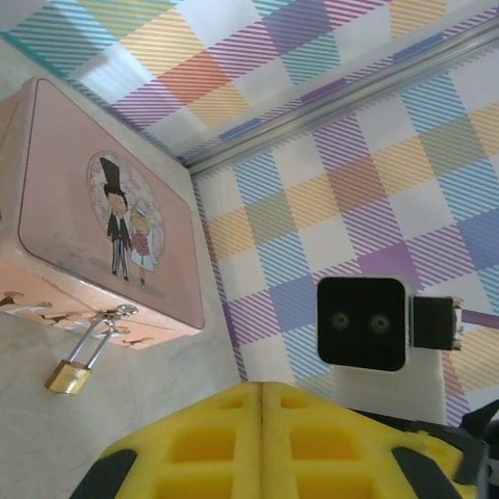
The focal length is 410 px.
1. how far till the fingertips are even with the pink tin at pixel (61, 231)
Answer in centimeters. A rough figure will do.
21 cm.
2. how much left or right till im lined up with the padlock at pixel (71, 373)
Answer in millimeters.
159 mm to the left.
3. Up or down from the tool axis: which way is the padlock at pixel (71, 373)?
Down.
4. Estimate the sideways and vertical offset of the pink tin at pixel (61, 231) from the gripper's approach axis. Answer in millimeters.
146 mm to the left; 47 mm down.
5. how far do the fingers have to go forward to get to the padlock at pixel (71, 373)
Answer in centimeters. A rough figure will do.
20 cm.
